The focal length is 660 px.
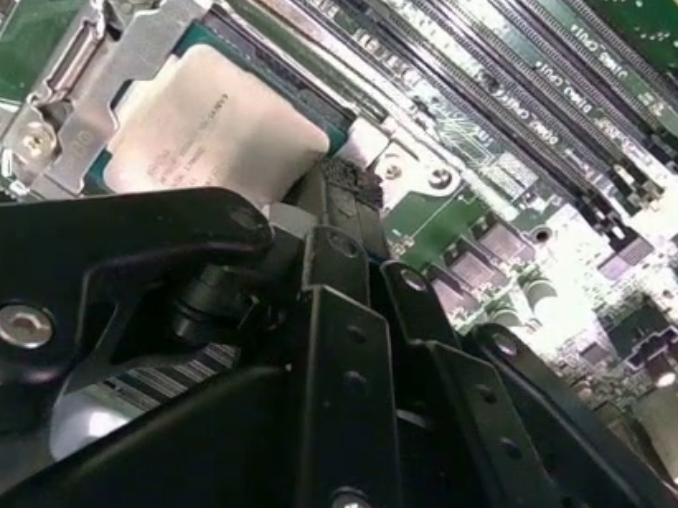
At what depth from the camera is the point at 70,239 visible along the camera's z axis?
0.083m

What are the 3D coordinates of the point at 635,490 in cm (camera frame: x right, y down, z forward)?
(4.1, 3.3, 9.5)

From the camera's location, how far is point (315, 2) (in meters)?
0.137

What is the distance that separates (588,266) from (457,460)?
107 millimetres

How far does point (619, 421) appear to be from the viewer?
198 millimetres

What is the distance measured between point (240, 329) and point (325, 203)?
0.037 m

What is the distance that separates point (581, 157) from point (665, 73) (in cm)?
2.5

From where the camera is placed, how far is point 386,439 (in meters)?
0.077

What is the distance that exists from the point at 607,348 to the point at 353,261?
105 millimetres

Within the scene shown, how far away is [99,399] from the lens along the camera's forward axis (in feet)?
0.636

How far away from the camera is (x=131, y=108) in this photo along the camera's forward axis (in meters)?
0.142

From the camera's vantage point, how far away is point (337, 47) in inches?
5.61

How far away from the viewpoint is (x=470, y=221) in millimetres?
168

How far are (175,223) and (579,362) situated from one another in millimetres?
138

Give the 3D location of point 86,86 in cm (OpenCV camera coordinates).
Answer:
(-5.6, -3.7, 13.9)

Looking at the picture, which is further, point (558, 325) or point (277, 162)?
point (558, 325)

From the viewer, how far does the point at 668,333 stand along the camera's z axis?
177 millimetres

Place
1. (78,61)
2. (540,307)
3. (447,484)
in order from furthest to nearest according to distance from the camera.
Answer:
(540,307)
(78,61)
(447,484)

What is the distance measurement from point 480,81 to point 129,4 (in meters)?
0.079

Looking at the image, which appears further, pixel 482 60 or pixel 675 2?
pixel 482 60

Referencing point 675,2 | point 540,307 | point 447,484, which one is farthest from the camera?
point 540,307

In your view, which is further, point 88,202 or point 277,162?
point 277,162

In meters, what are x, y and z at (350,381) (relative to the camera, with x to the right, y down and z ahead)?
(0.001, 0.016, 0.084)
